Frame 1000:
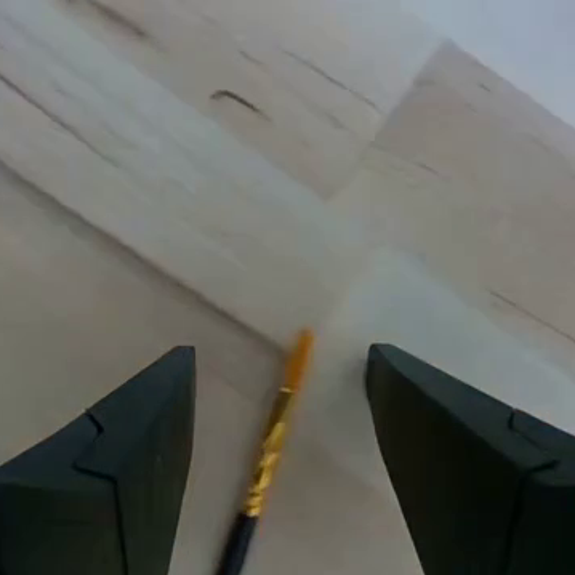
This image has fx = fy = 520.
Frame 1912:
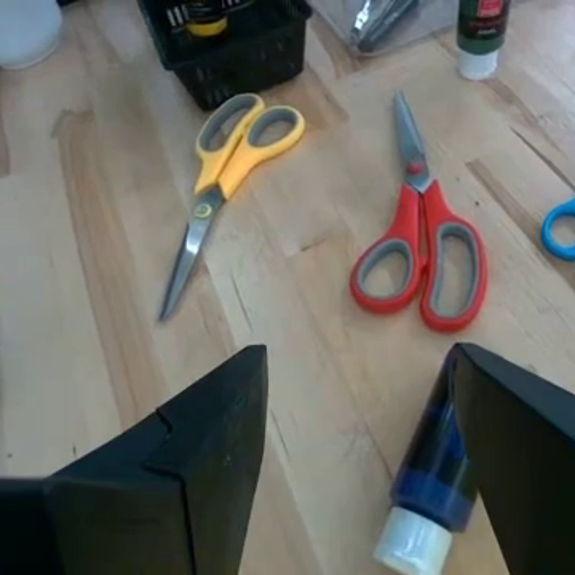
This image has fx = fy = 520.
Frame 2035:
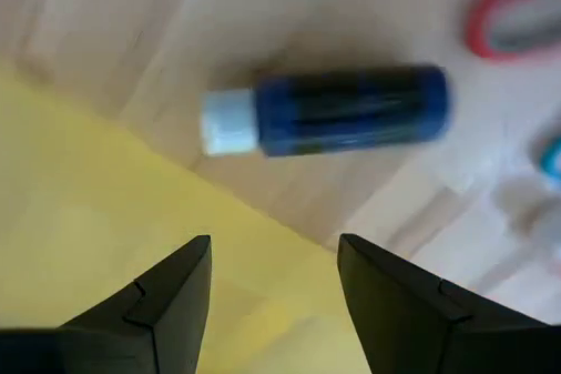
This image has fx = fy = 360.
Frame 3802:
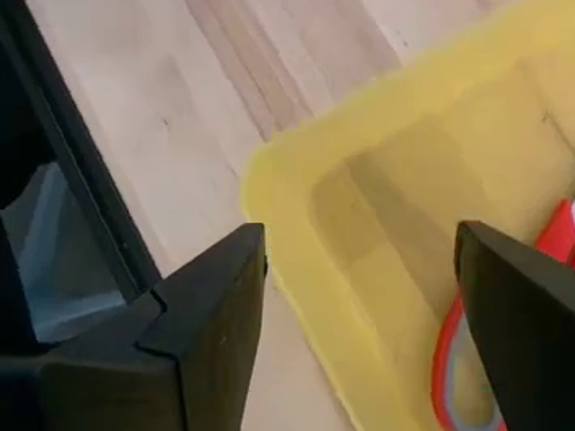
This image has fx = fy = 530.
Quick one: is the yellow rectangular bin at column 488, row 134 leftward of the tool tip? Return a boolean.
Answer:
false
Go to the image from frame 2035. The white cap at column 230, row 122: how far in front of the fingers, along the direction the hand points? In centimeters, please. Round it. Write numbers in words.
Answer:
five centimetres
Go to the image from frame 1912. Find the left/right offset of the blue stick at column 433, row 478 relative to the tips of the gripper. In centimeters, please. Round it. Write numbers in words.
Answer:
right: three centimetres
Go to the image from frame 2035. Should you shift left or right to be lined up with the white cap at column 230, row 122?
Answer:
left
